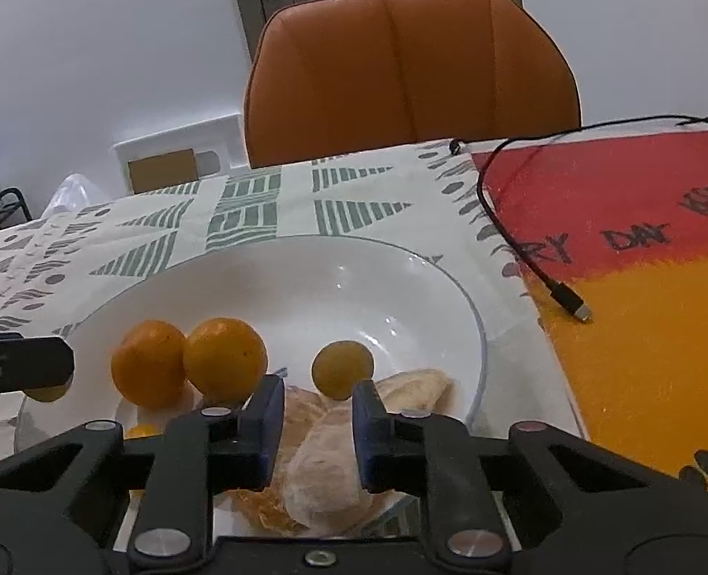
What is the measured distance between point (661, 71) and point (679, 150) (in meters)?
0.62

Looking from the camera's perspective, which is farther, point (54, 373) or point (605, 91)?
point (605, 91)

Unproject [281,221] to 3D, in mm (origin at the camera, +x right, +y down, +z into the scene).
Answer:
(-55, -51, 407)

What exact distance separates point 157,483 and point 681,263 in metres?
0.32

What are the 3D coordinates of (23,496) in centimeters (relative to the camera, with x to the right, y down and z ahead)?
(-4.5, 2.9, 5.9)

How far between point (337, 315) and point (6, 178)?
201.3 centimetres

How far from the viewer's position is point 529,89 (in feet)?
2.28

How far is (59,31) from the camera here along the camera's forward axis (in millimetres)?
1464

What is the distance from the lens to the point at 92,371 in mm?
248

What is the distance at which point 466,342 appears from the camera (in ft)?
0.68

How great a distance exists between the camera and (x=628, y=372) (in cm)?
22.8

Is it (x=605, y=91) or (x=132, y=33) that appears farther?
(x=132, y=33)

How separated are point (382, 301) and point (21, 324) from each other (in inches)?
10.55

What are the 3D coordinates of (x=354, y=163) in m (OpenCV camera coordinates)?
(0.001, -0.118, 0.497)

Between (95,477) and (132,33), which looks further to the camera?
(132,33)

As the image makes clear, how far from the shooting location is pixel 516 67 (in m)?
0.70

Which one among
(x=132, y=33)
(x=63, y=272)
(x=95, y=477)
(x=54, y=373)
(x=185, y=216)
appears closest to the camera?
(x=95, y=477)

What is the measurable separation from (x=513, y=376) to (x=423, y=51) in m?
0.64

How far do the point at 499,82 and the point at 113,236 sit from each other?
1.868 ft

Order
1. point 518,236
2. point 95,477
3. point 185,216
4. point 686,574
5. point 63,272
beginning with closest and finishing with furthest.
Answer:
point 686,574
point 95,477
point 518,236
point 63,272
point 185,216

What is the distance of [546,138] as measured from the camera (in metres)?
0.49

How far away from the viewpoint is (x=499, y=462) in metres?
0.09

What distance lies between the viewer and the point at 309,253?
0.29 metres
